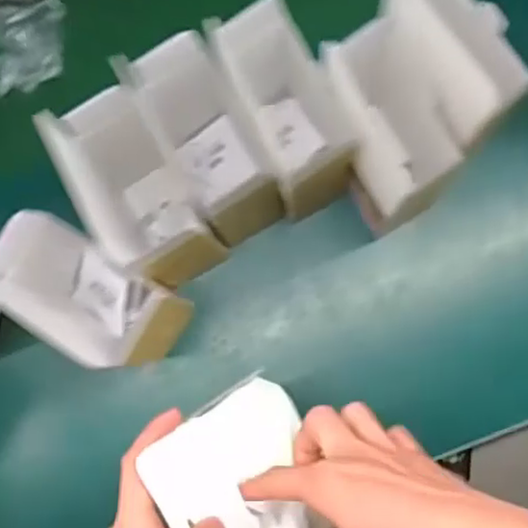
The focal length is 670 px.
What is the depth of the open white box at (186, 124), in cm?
59.1
